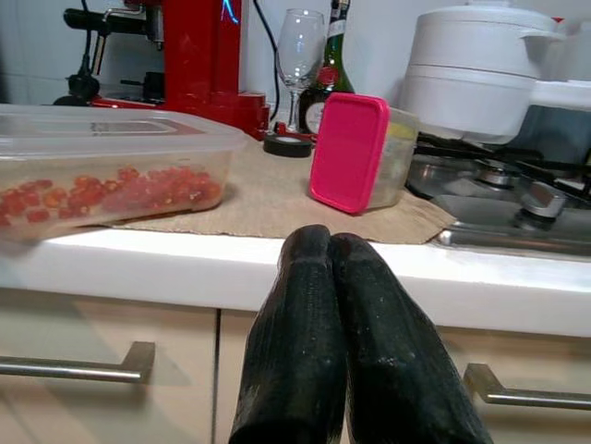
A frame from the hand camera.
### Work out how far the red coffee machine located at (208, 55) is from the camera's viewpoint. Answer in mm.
520 millimeters

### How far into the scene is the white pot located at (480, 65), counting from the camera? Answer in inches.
19.8 inches

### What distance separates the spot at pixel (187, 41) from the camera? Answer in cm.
51.2 centimeters

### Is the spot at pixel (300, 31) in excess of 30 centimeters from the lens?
Yep

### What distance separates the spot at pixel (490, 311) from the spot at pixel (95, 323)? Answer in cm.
26.1 centimeters

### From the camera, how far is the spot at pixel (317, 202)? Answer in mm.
328 millimeters

